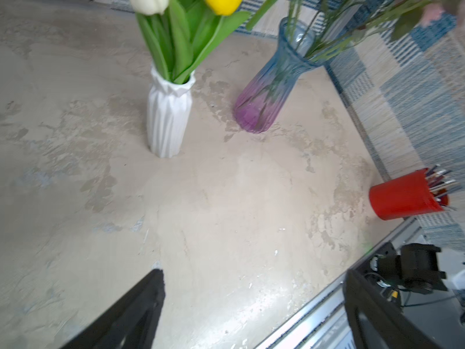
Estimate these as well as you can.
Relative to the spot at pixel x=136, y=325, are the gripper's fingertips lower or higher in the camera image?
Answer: higher
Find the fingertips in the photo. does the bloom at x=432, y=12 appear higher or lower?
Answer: higher
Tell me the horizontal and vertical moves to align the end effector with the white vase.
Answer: left: 11.5 cm; up: 4.4 cm
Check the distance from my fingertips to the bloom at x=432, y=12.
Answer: 38.9 cm
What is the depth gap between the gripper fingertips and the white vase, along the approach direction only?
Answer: 20.6 cm
